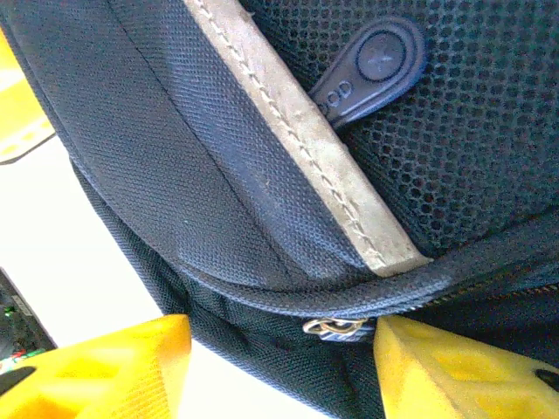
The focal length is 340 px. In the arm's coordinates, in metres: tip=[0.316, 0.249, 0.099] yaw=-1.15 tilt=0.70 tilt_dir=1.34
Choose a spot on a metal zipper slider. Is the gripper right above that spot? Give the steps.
Metal zipper slider: pixel (336, 327)
Spot straight below the gripper: (286, 329)
Offset right in the image ~ 0.015 m
Offset up in the image ~ 0.005 m
Image right, in the arm's axes = (cos(yaw), sin(yaw)) = (cos(-1.15), sin(-1.15)) = (0.408, -0.913)
Image up, in the arm's axes = (-sin(yaw), cos(yaw)) = (0.913, 0.408)
Move = offset right * image right + offset up * image up = 0.015 * (0.408, -0.913) + 0.005 * (0.913, 0.408) = (0.011, -0.012) m
Target = tip + move = (0.316, 0.249) + (0.011, -0.012) = (0.327, 0.237) m
Length of the move = sqrt(0.011**2 + (-0.012)**2) = 0.016 m
Lined up (within 0.02 m)? 0.016 < 0.02, so yes
